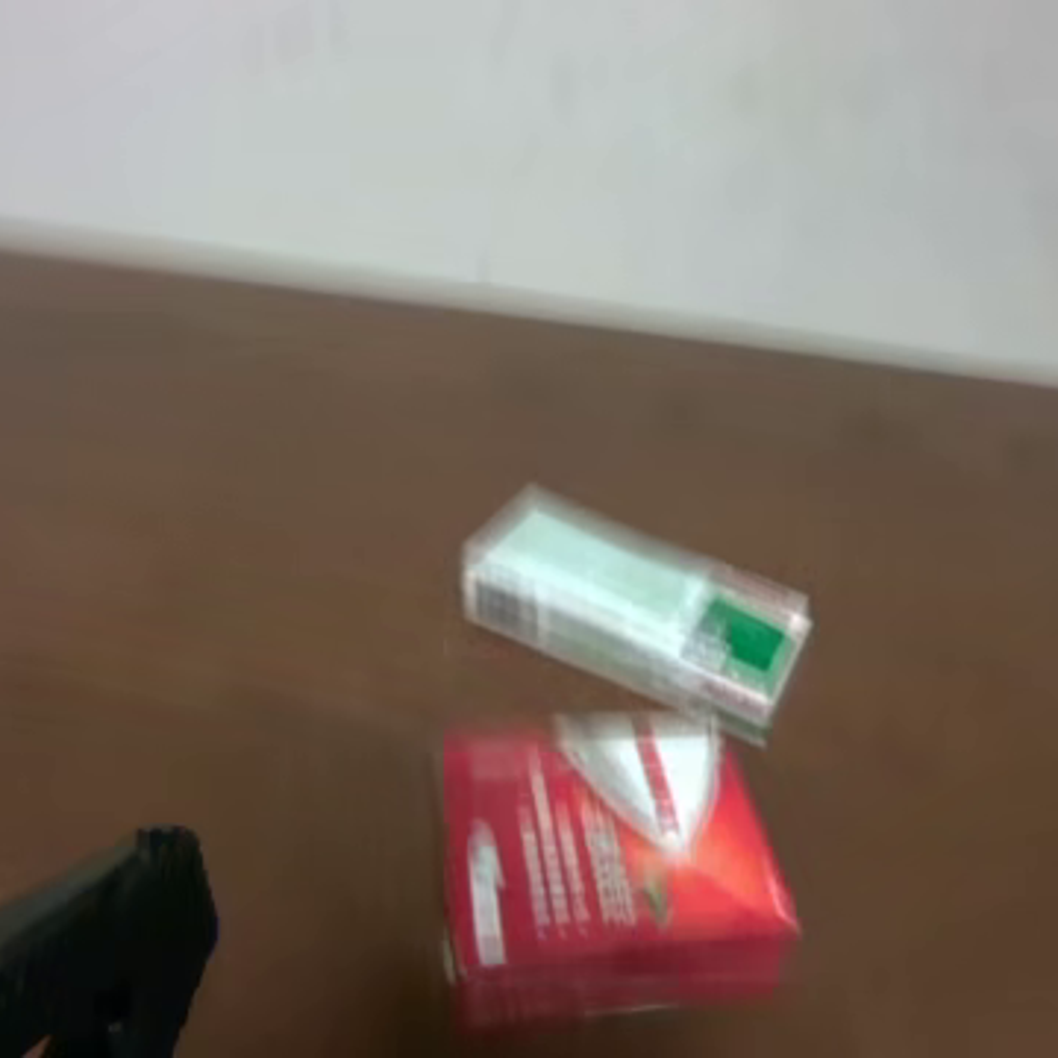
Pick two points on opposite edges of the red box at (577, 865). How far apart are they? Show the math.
Real size ≈ 8.3 cm
Opposite edges: (447, 879), (766, 846)
Apparent size = √((766 − 447)² + (879 − 846)²) = 321 px
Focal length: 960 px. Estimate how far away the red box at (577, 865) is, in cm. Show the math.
Distance = focal length × real size ÷ apparent size = 960 × 8.3 ÷ 321 = 24.8 cm
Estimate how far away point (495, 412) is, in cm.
49.8
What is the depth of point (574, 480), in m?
0.46
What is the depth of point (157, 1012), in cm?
8.7
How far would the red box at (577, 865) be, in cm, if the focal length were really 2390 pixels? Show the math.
Distance = focal length × real size ÷ apparent size = 2390 × 8.3 ÷ 321 = 61.8 cm
